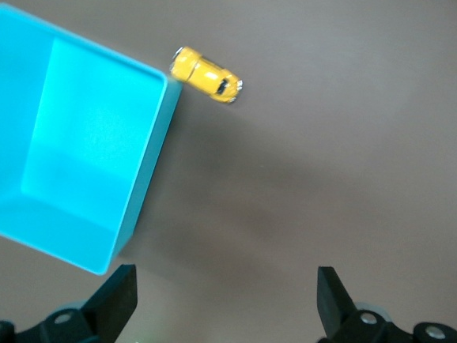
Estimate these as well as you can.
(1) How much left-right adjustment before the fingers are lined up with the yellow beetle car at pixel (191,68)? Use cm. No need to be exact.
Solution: 7 centimetres left.
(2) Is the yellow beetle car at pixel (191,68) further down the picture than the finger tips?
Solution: No.
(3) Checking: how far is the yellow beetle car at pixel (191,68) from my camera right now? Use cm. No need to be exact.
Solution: Roughly 45 centimetres.
